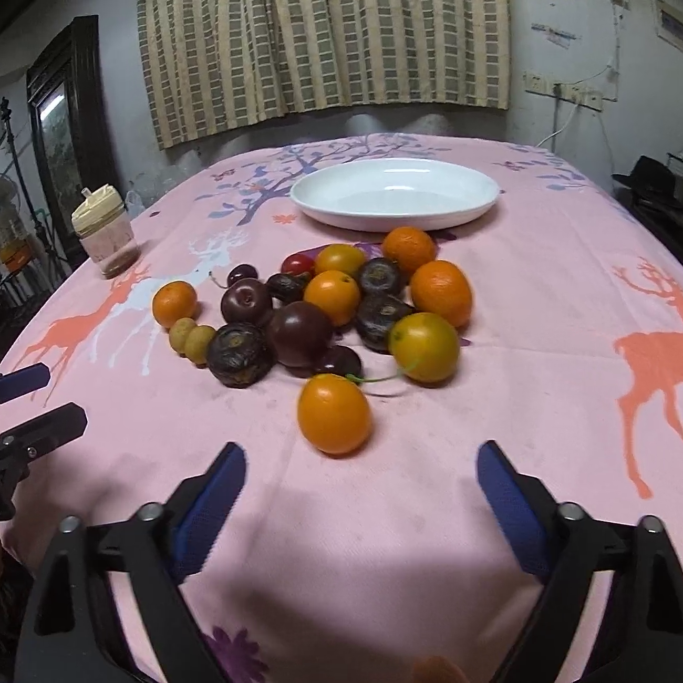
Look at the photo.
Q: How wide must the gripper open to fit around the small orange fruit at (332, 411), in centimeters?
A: 3.8
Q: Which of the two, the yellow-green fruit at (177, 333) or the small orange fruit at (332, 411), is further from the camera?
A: yellow-green fruit
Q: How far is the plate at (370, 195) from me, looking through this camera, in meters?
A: 0.397
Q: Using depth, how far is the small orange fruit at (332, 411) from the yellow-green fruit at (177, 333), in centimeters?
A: 14.6
